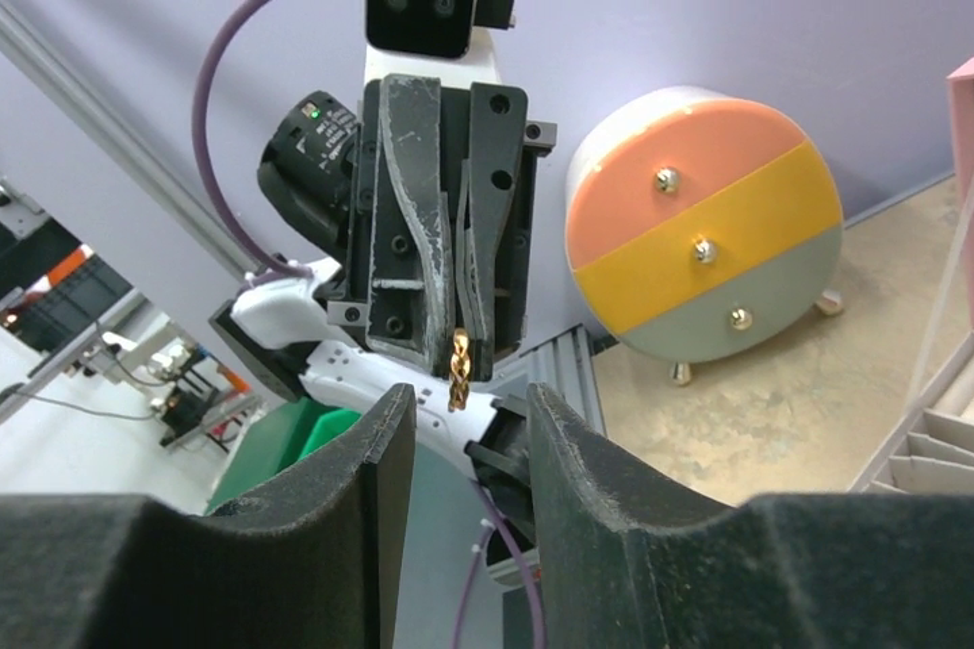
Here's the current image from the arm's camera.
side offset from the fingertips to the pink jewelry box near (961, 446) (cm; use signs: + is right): 29.3
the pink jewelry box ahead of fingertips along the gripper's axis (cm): 8.3
